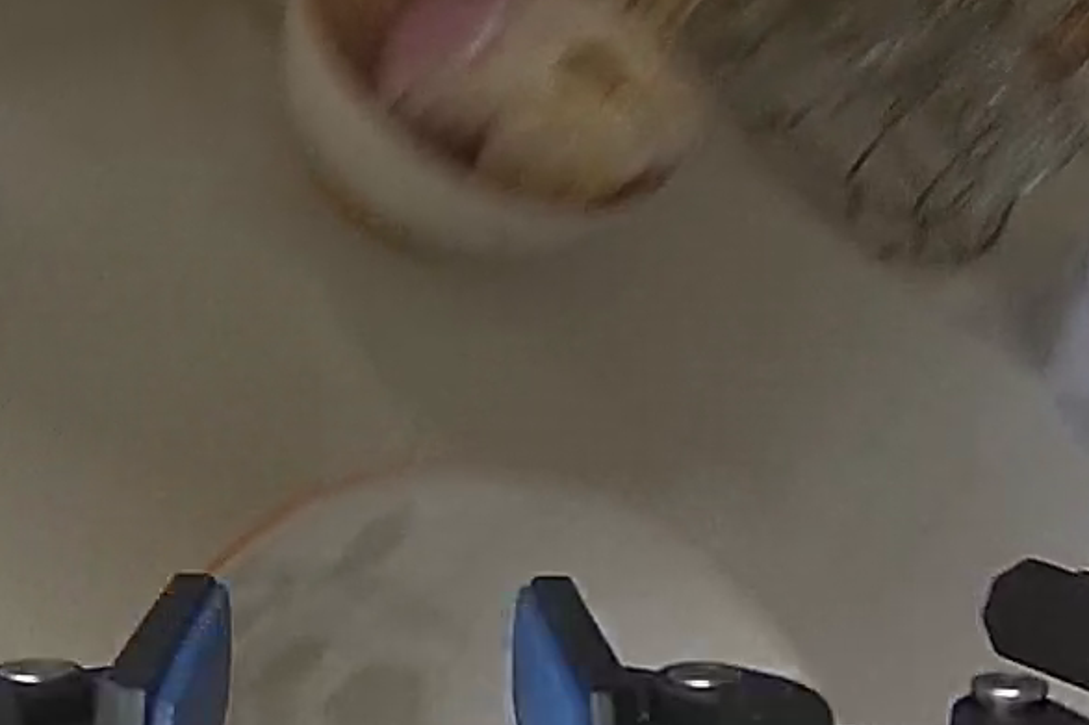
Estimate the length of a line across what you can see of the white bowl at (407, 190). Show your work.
Actual size ≈ 8.7 cm
Edges: (282, 73), (569, 243)
Size in pixels = √((569 - 282)² + (243 - 73)²) = 334 px
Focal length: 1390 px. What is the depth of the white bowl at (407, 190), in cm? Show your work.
Depth = focal length × actual size / size in pixels = 1390 × 8.7 / 334 = 36.2 cm
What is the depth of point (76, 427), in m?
0.323
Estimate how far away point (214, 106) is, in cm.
39.4
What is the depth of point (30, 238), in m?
0.345
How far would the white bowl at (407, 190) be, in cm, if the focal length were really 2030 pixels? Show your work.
Depth = focal length × actual size / size in pixels = 2030 × 8.7 / 334 = 52.9 cm
